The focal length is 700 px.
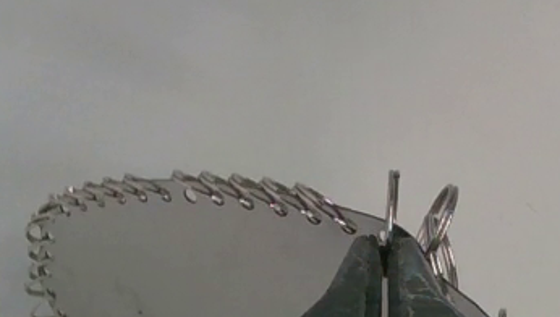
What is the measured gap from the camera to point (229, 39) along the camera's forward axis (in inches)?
12.80

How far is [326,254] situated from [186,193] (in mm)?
43

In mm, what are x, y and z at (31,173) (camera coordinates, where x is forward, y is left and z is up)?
(314, 102, -7)

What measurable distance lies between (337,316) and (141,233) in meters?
0.118

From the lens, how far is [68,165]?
313 millimetres

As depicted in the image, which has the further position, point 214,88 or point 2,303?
point 214,88

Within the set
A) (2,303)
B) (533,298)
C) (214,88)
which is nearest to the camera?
(533,298)

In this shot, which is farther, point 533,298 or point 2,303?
point 2,303

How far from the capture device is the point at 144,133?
1.026ft

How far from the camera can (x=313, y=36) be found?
1.044 feet

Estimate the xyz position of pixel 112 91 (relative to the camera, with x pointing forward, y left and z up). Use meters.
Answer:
(0.324, 0.072, 0.029)

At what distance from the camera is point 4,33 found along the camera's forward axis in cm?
34.6

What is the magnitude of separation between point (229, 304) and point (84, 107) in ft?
0.512

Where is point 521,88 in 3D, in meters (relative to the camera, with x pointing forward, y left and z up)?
(0.291, -0.105, 0.031)

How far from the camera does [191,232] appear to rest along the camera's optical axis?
193 mm

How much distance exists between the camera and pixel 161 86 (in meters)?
0.321

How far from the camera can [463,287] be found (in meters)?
0.262

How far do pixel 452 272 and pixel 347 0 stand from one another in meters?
0.136

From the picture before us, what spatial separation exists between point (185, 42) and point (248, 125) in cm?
5.3

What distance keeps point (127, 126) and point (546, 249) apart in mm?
184

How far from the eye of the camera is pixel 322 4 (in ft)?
1.064

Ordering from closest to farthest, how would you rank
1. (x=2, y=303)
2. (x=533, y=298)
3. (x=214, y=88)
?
(x=533, y=298) → (x=2, y=303) → (x=214, y=88)
